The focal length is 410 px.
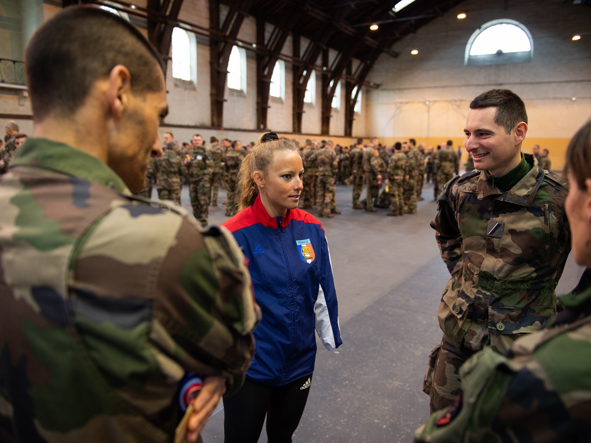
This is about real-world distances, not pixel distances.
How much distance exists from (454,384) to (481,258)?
594 millimetres

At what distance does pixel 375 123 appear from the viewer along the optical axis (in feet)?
90.7

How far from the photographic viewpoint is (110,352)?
71cm

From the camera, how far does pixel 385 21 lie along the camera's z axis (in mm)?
19059

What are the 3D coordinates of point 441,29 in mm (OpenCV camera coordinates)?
(8472, -11174, 24010)

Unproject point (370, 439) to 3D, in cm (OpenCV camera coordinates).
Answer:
(43, 126, 238)

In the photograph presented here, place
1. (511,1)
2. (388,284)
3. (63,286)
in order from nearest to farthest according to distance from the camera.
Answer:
(63,286) < (388,284) < (511,1)

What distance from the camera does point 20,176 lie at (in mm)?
801

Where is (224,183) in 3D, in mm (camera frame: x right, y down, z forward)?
(-2298, -1240, 13266)

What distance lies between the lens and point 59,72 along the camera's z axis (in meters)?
0.84

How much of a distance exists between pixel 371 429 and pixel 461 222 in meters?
1.36

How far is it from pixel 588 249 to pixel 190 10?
16.7 metres

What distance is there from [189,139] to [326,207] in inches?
308

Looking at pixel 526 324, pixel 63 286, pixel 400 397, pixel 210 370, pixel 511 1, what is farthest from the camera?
pixel 511 1

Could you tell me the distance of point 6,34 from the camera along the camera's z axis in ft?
36.6

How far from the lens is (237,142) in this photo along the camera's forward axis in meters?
11.6

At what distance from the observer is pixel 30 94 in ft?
2.87

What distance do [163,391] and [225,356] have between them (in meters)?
0.13

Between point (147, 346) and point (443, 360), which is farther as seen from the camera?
point (443, 360)

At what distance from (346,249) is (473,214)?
191 inches

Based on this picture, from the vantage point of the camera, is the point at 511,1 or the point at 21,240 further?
the point at 511,1

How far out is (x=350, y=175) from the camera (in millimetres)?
17775

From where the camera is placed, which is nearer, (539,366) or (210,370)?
(539,366)
